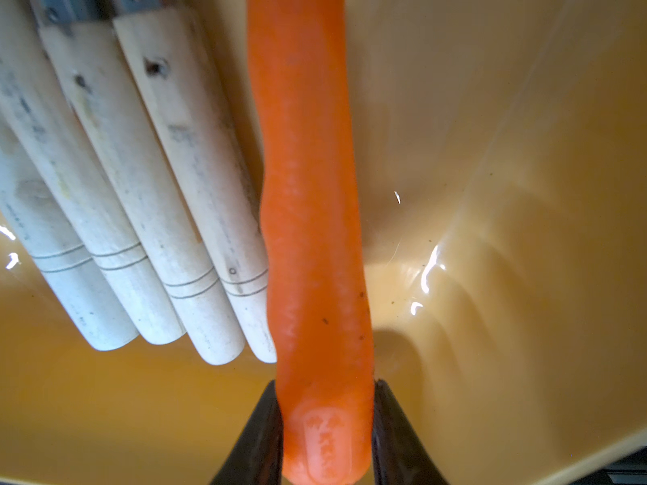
- Wrist camera view: which way, up or down, to aim the gripper at the orange-handled sickle near (317, 298)?
- up
- What's the lateral misalignment of the orange-handled sickle near (317, 298) relative to the jaws, in mm? No need to be exact.
- 2 millimetres to the left
- What distance separates the orange-handled sickle near (317, 298) from the camera, in mm? No need to be exact.
- 72 millimetres
